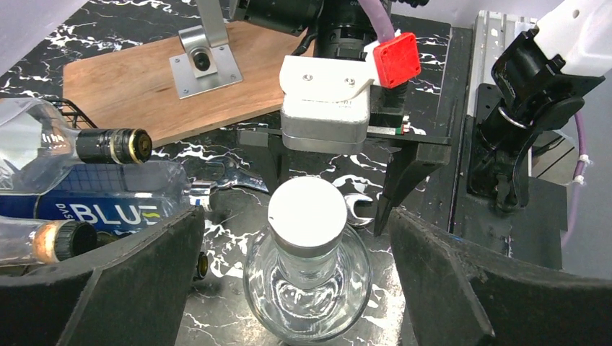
**Question:** Which direction and how far sideways to align the fingertips with the silver open-end spanner at pixel <353, 198> in cm? Roughly is fine.
**Answer:** Right 7 centimetres

**Question:** Which of the metal bracket at pixel <205, 68> and the white cap is closer to the fingertips?
**Answer:** The white cap

**Question:** How far ahead along the tool axis is the silver open-end spanner at pixel <353, 198> from the TCP in cm? Roughly is fine.
**Answer:** 14 centimetres

